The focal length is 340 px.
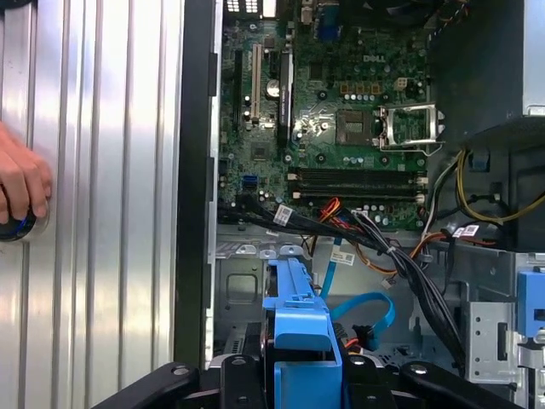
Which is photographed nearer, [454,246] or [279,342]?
[279,342]

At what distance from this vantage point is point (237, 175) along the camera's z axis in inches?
15.54

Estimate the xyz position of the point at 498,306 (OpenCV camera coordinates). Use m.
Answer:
(0.171, 0.074, 0.251)

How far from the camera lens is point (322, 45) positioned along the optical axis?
402 millimetres

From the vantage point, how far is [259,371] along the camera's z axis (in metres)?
0.11

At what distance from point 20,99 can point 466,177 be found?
555 mm

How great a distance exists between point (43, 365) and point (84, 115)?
310 millimetres

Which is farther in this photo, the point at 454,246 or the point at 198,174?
the point at 454,246

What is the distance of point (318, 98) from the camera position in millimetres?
399

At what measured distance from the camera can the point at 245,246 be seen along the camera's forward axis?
257 millimetres

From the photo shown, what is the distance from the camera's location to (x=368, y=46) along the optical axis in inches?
15.82

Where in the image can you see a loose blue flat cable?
(388, 316)

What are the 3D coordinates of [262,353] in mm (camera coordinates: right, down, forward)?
(-3, 51, 119)

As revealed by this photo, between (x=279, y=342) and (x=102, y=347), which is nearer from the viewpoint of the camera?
(x=279, y=342)

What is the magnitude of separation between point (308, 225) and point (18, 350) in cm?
38.7

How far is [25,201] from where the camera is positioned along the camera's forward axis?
36.7 cm

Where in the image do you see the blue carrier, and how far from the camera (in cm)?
(298, 328), 11.0 cm

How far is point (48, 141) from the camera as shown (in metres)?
0.41

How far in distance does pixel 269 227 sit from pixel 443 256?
0.18 meters
